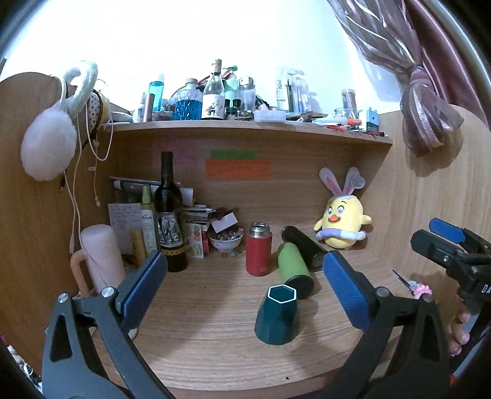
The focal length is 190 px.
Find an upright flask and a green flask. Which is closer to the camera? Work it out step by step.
Upright flask: pixel (258, 253), depth ≈ 41.7 cm
Green flask: pixel (295, 269), depth ≈ 35.6 cm
Depths: 35.6 < 41.7
Closer: green flask
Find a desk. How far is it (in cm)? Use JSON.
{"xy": [209, 331], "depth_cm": 25.4}
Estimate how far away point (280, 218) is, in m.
0.638
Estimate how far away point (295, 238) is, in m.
0.526
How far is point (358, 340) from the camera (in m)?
0.204
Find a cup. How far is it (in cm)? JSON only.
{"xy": [278, 316], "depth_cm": 22.5}
